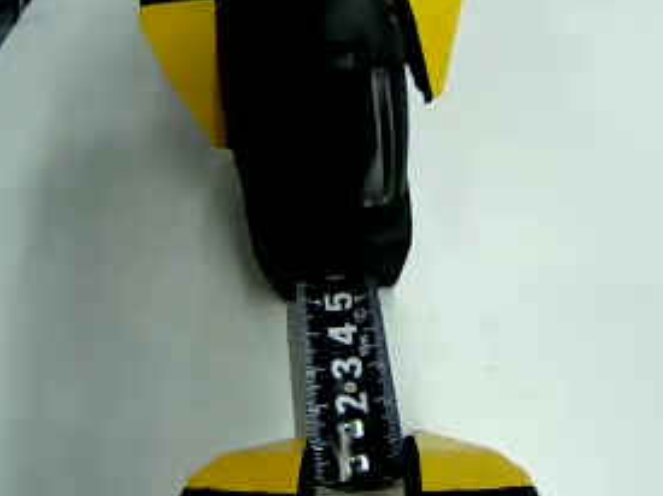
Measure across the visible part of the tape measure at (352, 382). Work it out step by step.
Physical size ≈ 2.4 cm
Edge pixels: (297, 392), (390, 376)
Size in pixels = √((390 − 297)² + (392 − 376)²) = 94 px
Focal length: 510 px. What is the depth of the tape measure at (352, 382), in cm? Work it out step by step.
Distance = focal length × physical size ÷ size in pixels = 510 × 2.4 ÷ 94 = 13.0 cm
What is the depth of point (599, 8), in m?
0.253
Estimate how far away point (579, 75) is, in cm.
21.5
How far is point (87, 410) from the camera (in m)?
0.133
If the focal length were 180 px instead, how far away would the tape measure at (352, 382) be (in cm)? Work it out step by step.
Distance = focal length × physical size ÷ size in pixels = 180 × 2.4 ÷ 94 = 4.6 cm
